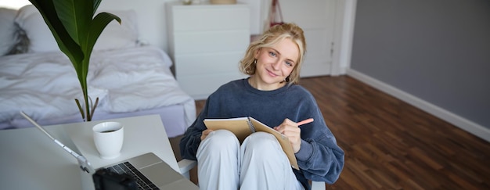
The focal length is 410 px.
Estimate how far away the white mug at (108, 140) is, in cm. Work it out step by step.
Edges: (108, 121), (108, 159)
Real span ≈ 11.0 cm
Span in the image = 159 - 121 = 38 px
Distance from the camera = focal length * real span / span in the image = 410 * 11.0 / 38 = 118.7 cm
